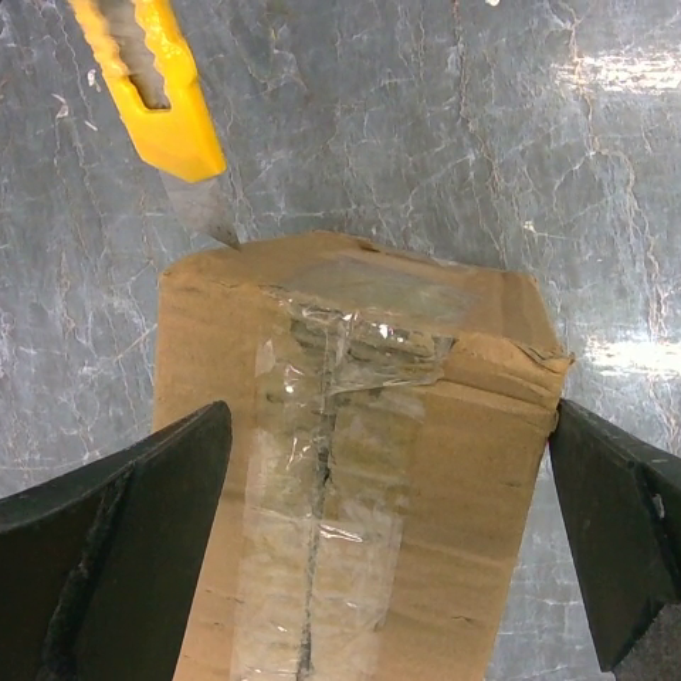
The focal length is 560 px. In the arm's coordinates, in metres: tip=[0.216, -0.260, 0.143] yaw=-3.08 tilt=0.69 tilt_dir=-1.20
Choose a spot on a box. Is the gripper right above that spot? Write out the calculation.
Box: at (388, 379)
Spot straight below the gripper: (397, 398)
Gap right in the picture ~ -0.004 m
Gap up in the picture ~ 0.005 m
Picture right, in the arm's axes = (cos(yaw), sin(yaw)) = (cos(-3.08), sin(-3.08)) = (-0.998, -0.062)
Picture up, in the arm's axes = (-sin(yaw), cos(yaw)) = (0.062, -0.998)
Move = gap right * picture right + gap up * picture up = -0.004 * (-0.998, -0.062) + 0.005 * (0.062, -0.998) = (0.004, -0.005) m
New position = tip + move = (0.216, -0.260) + (0.004, -0.005) = (0.220, -0.265) m
Distance to move = sqrt(0.004**2 + (-0.005)**2) = 0.006 m
Lined up (within 0.02 m)? 0.006 < 0.02, so yes
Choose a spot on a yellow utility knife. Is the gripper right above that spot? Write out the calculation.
Yellow utility knife: at (141, 50)
Spot straight below the gripper: (397, 398)
Gap right in the picture ~ -0.051 m
Gap up in the picture ~ 0.087 m
Picture right, in the arm's axes = (cos(yaw), sin(yaw)) = (cos(-3.08), sin(-3.08)) = (-0.998, -0.062)
Picture up, in the arm's axes = (-sin(yaw), cos(yaw)) = (0.062, -0.998)
Move = gap right * picture right + gap up * picture up = -0.051 * (-0.998, -0.062) + 0.087 * (0.062, -0.998) = (0.056, -0.084) m
New position = tip + move = (0.216, -0.260) + (0.056, -0.084) = (0.272, -0.344) m
Distance to move = sqrt(0.056**2 + (-0.084)**2) = 0.101 m
Lined up (within 0.02 m)? 0.101 >= 0.02, so no
